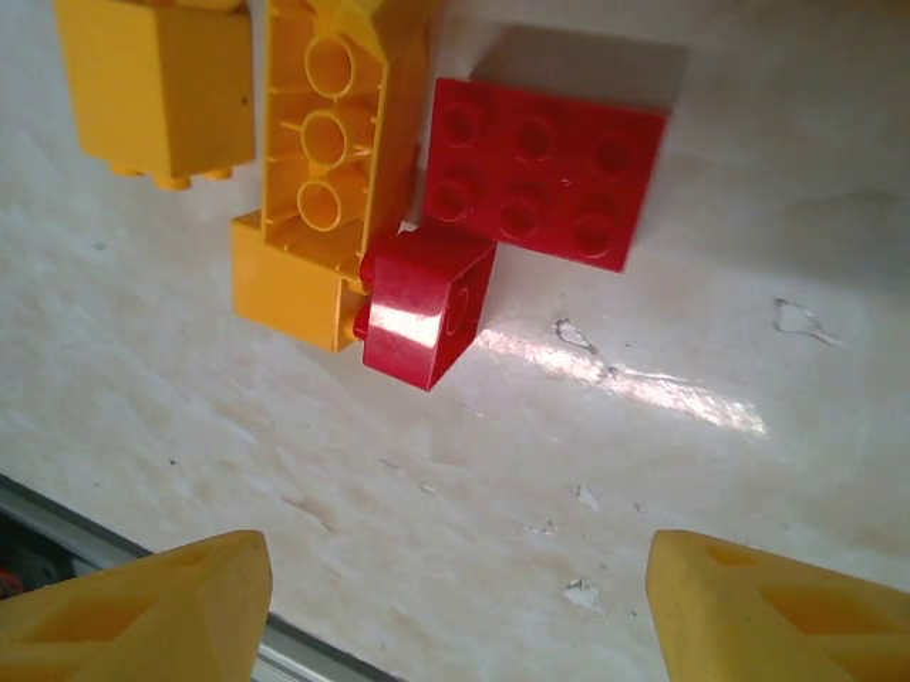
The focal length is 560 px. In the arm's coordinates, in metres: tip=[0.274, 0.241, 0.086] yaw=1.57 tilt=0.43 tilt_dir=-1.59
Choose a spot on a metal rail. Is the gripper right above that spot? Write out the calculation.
Metal rail: pixel (41, 526)
Spot straight below the gripper: (569, 368)
Offset right in the picture: about -0.313 m
Offset up in the picture: about -0.174 m
Picture right, in the arm's axes = (cos(yaw), sin(yaw)) = (cos(1.57), sin(1.57)) = (0.001, 1.000)
Picture up, in the arm's axes = (-sin(yaw), cos(yaw)) = (-1.000, 0.001)
Move = offset right * picture right + offset up * picture up = -0.313 * (0.001, 1.000) + (-0.174) * (-1.000, 0.001) = (0.174, -0.313) m
Target = tip + move = (0.274, 0.241) + (0.174, -0.313) = (0.448, -0.072) m
Distance to move = sqrt(0.174^2 + (-0.313)^2) = 0.358 m
Lined up (within 0.02 m)? 0.358 >= 0.02, so no
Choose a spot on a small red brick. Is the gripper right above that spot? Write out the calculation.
Small red brick: pixel (424, 304)
Spot straight below the gripper: (569, 368)
Offset right in the picture: about -0.027 m
Offset up in the picture: about 0.027 m
Picture right, in the arm's axes = (cos(yaw), sin(yaw)) = (cos(1.57), sin(1.57)) = (0.001, 1.000)
Picture up, in the arm's axes = (-sin(yaw), cos(yaw)) = (-1.000, 0.001)
Move = offset right * picture right + offset up * picture up = -0.027 * (0.001, 1.000) + 0.027 * (-1.000, 0.001) = (-0.027, -0.027) m
Target = tip + move = (0.274, 0.241) + (-0.027, -0.027) = (0.247, 0.214) m
Distance to move = sqrt((-0.027)^2 + (-0.027)^2) = 0.038 m
Lined up (within 0.02 m)? 0.038 >= 0.02, so no
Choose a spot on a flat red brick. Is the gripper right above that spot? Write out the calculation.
Flat red brick: pixel (546, 171)
Spot straight below the gripper: (569, 368)
Offset right in the picture: about -0.003 m
Offset up in the picture: about 0.056 m
Picture right, in the arm's axes = (cos(yaw), sin(yaw)) = (cos(1.57), sin(1.57)) = (0.001, 1.000)
Picture up, in the arm's axes = (-sin(yaw), cos(yaw)) = (-1.000, 0.001)
Move = offset right * picture right + offset up * picture up = -0.003 * (0.001, 1.000) + 0.056 * (-1.000, 0.001) = (-0.056, -0.003) m
Target = tip + move = (0.274, 0.241) + (-0.056, -0.003) = (0.218, 0.238) m
Distance to move = sqrt((-0.056)^2 + (-0.003)^2) = 0.056 m
Lined up (within 0.02 m)? 0.056 >= 0.02, so no
